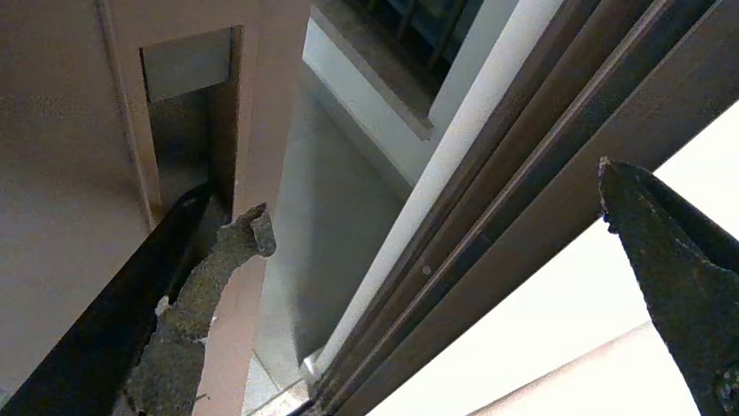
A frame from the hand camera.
In this photo, of the spot at pixel (x=714, y=72) and the spot at pixel (x=628, y=131), the one closer to the camera is the spot at pixel (x=714, y=72).
From the viewpoint of this photo, the spot at pixel (x=679, y=74) is 9.9 inches away.
The image puts the spot at pixel (x=278, y=369) at a depth of 44.3 inches.
The actual distance between the spot at pixel (x=679, y=74) and the spot at pixel (x=714, y=72) is close to 0.6 inches.
From the camera's viewpoint, the closer of the spot at pixel (x=543, y=268) and the spot at pixel (x=576, y=341) is the spot at pixel (x=543, y=268).
The camera sees the spot at pixel (x=679, y=43) at a depth of 9.5 inches.
